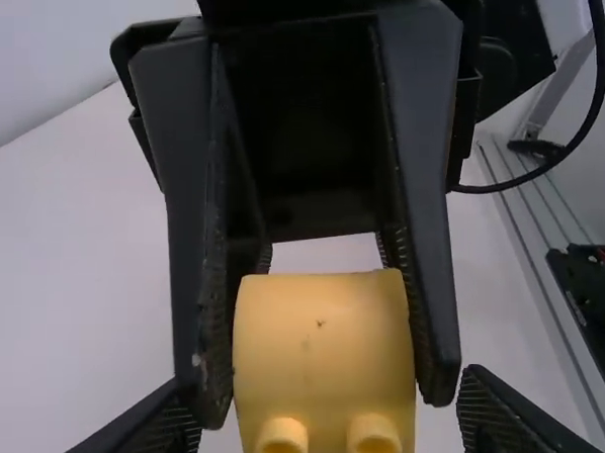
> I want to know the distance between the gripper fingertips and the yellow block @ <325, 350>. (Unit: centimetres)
2.9
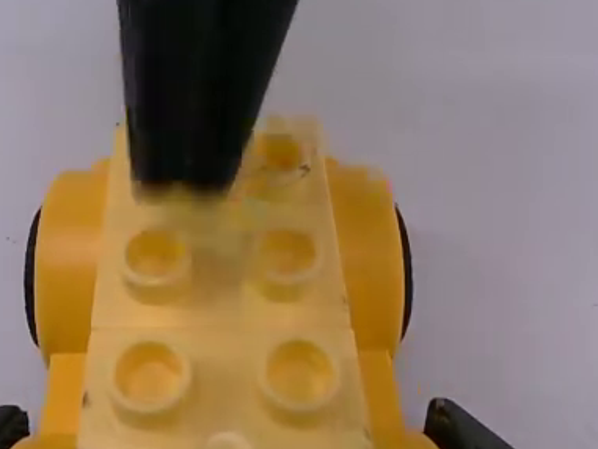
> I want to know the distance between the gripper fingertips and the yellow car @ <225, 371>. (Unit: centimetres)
3.0
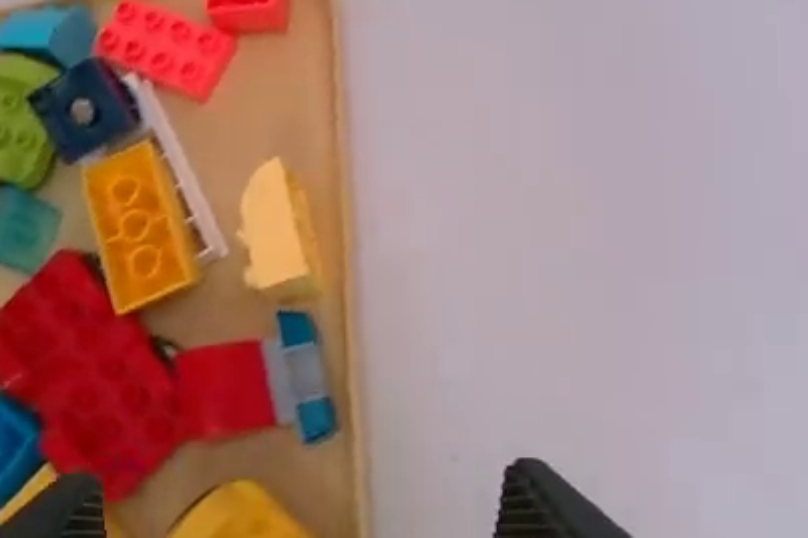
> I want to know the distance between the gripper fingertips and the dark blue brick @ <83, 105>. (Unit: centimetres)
25.3
